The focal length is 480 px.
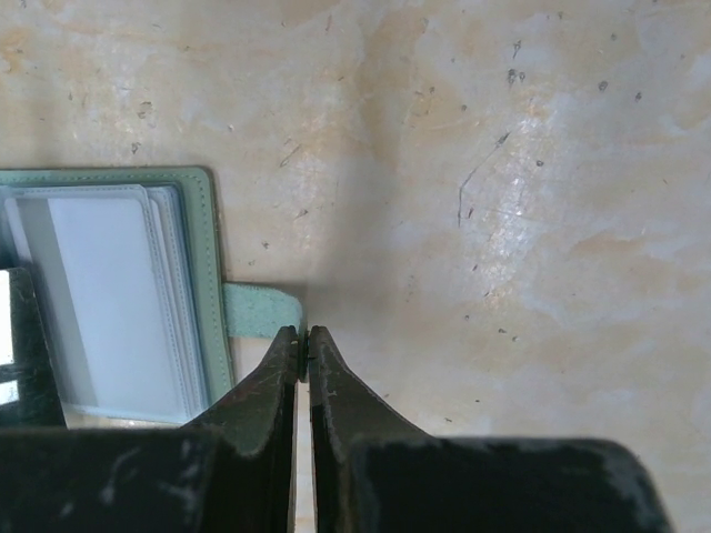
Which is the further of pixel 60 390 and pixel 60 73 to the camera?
pixel 60 390

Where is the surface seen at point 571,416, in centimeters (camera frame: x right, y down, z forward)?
(7.7, 5.4, 17.6)

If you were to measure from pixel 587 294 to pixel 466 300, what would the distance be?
0.038 meters

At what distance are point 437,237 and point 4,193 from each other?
15.0 centimetres

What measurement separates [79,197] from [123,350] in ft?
0.192

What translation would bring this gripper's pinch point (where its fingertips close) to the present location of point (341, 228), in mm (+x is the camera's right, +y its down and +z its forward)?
(11, -34, 12)

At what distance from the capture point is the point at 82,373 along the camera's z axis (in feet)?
0.589

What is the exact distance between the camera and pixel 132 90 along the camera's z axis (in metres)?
0.150

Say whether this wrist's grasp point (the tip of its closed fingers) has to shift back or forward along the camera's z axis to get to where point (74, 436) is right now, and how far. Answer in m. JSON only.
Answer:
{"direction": "back", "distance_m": 0.117}

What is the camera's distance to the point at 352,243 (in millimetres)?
162

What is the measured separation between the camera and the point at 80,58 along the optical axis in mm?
148

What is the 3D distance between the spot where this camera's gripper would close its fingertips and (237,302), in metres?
0.037

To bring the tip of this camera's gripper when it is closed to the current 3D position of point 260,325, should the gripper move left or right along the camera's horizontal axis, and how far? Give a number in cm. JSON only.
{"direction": "left", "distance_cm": 2.0}

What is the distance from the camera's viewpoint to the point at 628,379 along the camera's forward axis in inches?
6.65

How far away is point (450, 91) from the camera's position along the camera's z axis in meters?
0.143

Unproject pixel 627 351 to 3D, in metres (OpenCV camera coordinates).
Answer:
(0.090, 0.028, 0.166)

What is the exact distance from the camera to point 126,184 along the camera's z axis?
154 mm

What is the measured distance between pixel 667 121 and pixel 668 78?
0.012 meters

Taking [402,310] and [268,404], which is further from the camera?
[402,310]

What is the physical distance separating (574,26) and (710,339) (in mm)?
107

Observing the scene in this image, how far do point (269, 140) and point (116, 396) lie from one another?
4.62 inches

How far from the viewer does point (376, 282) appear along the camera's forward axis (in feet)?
0.543

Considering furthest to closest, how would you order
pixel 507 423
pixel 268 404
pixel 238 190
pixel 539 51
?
1. pixel 507 423
2. pixel 238 190
3. pixel 539 51
4. pixel 268 404

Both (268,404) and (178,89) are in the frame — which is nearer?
(268,404)

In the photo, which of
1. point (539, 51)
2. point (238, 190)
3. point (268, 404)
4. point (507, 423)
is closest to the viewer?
point (268, 404)

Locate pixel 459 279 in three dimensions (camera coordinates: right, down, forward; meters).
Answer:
(0.034, 0.004, 0.162)

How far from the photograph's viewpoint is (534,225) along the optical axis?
0.154 metres
